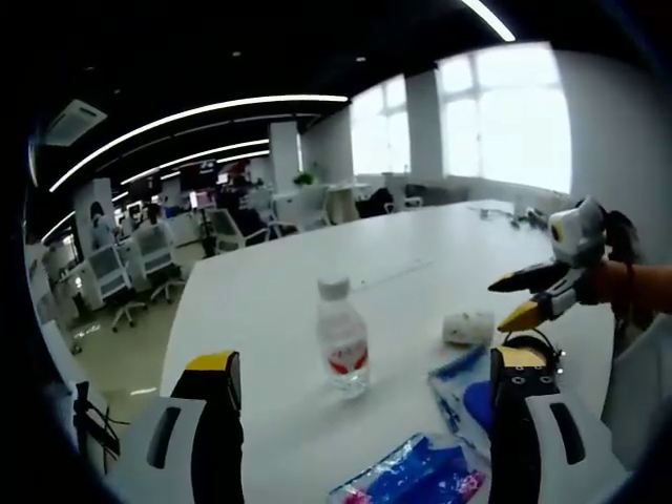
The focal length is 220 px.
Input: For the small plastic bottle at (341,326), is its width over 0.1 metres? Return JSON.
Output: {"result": false}
